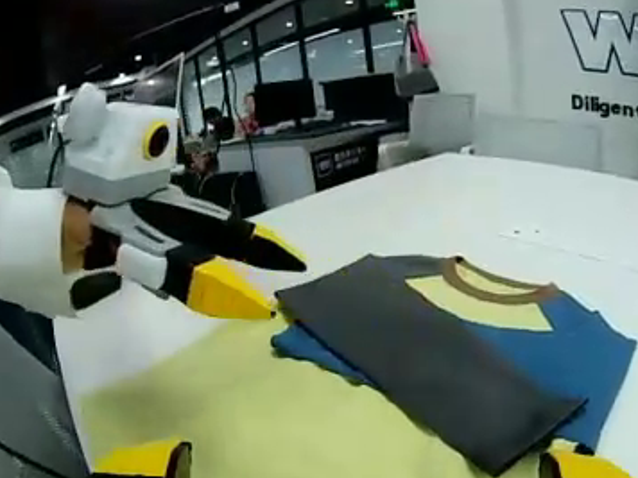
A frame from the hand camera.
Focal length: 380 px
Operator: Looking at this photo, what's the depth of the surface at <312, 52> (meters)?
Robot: Around 4.265 meters
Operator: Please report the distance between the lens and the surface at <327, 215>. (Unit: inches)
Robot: Around 27.6 inches
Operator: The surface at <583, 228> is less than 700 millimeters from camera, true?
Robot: Yep
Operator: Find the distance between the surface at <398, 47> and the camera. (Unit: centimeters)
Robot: Around 342.2 centimeters
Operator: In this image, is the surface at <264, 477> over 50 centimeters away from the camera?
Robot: Nope
